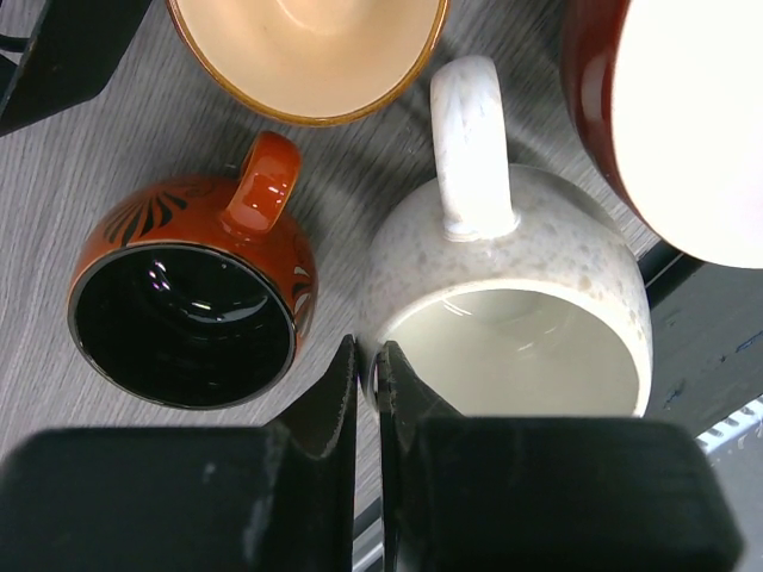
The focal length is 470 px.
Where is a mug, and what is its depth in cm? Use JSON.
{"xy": [194, 283], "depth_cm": 19.4}
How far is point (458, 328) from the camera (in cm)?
18.5
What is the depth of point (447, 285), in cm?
11.7
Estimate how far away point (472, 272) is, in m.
0.12
